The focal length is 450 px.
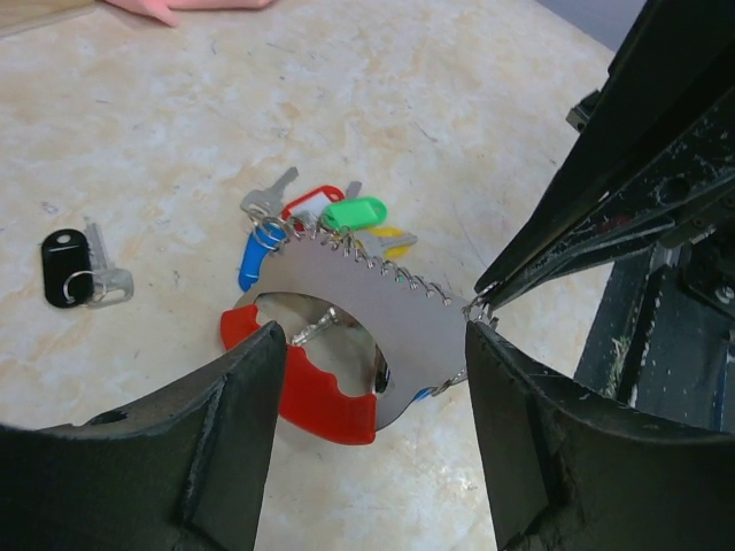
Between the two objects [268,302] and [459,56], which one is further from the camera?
[459,56]

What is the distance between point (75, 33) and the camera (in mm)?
320

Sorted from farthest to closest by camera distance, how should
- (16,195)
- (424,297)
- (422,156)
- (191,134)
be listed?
(422,156)
(191,134)
(16,195)
(424,297)

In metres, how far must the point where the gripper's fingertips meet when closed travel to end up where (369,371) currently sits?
0.11

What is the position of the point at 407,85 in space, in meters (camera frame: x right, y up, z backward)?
(0.031, 0.173, -0.405)

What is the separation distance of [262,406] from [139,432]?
0.06m

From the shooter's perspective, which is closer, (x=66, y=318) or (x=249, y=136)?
(x=66, y=318)

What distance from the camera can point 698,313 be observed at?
0.36 metres

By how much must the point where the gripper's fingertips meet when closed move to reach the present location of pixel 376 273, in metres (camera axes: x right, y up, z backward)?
(0.000, 0.020, -0.069)

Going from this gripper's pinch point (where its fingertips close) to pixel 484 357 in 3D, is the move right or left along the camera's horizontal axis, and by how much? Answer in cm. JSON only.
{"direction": "right", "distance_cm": 3.0}

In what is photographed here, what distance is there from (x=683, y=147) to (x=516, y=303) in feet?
0.62

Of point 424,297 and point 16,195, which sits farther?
point 16,195

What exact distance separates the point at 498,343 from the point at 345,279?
0.375 ft

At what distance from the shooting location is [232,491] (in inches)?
3.76

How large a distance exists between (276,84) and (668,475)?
0.37 meters

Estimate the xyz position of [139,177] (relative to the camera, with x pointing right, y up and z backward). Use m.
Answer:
(-0.145, 0.061, -0.275)

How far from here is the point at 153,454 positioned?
6.3cm

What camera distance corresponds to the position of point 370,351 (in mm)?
262

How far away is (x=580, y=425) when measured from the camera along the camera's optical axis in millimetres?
67

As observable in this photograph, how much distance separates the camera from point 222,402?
3.53 inches

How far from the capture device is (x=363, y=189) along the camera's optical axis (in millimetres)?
324

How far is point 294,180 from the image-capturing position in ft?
1.02

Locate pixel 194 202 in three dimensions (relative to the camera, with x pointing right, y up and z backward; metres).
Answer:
(-0.111, 0.046, -0.278)

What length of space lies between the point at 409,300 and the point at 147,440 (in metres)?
0.15

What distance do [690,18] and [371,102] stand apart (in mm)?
282

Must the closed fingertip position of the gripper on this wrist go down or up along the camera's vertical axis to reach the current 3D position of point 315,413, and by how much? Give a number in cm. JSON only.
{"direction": "down", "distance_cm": 3.7}

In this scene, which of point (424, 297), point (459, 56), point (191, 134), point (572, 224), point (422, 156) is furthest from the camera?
point (459, 56)
